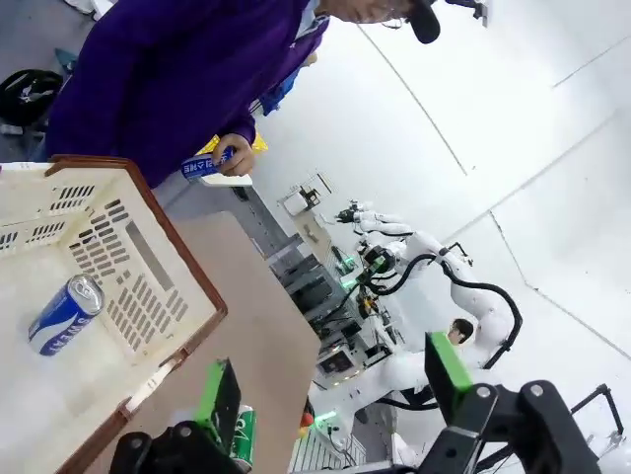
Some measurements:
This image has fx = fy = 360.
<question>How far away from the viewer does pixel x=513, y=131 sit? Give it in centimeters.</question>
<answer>About 338.6 centimeters from the camera.</answer>
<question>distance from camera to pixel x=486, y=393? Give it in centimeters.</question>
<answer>About 9.6 centimeters.</answer>
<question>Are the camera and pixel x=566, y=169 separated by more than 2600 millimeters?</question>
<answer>Yes.</answer>
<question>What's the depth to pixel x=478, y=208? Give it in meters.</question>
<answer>I'd estimate 3.694 meters.</answer>
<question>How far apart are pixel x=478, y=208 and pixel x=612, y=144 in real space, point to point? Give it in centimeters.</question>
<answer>Just about 205.6 centimeters.</answer>
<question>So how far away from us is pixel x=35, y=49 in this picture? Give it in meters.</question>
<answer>The depth is 1.203 meters.</answer>
